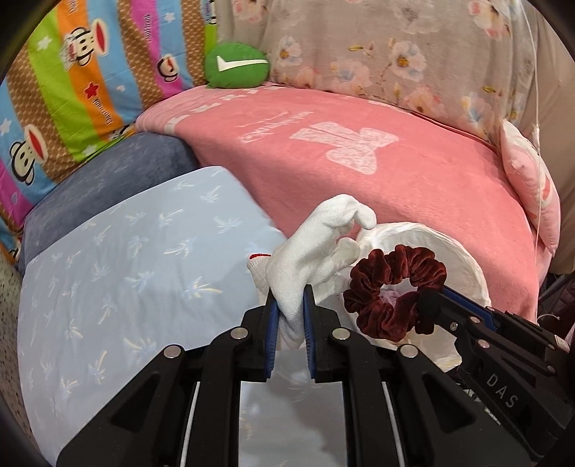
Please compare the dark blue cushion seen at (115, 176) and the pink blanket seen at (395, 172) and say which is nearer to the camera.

the pink blanket

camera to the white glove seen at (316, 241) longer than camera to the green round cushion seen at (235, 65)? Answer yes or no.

no

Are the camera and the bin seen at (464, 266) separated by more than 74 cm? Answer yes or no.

no

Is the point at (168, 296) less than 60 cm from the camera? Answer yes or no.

yes

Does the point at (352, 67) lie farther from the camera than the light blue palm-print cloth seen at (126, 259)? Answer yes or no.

yes

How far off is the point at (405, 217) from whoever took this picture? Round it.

roughly 35 cm

